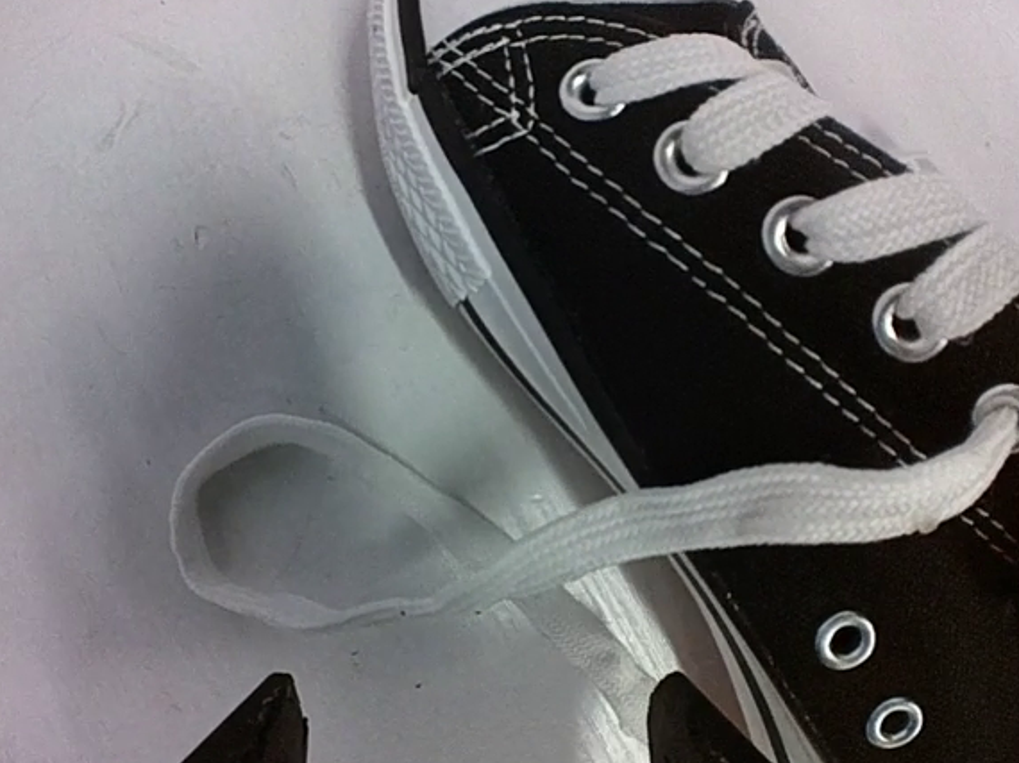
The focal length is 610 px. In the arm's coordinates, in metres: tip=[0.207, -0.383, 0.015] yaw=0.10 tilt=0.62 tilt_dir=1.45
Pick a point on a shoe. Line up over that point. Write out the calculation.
Shoe: at (875, 447)
Going straight down, the gripper lands at: (473, 672)
Gap right in the image: about 0.042 m
Gap up in the image: about 0.040 m
Image right, in the arm's axes = (cos(yaw), sin(yaw)) = (cos(0.10), sin(0.10)) = (0.995, 0.100)
Image up, in the arm's axes = (-sin(yaw), cos(yaw)) = (-0.100, 0.995)
Move = gap right * image right + gap up * image up = 0.042 * (0.995, 0.100) + 0.040 * (-0.100, 0.995) = (0.038, 0.044) m
Target = tip + move = (0.207, -0.383) + (0.038, 0.044) = (0.245, -0.339) m
Length of the move = sqrt(0.038^2 + 0.044^2) = 0.058 m
Lined up already (within 0.02 m)? 0.058 >= 0.02, so no
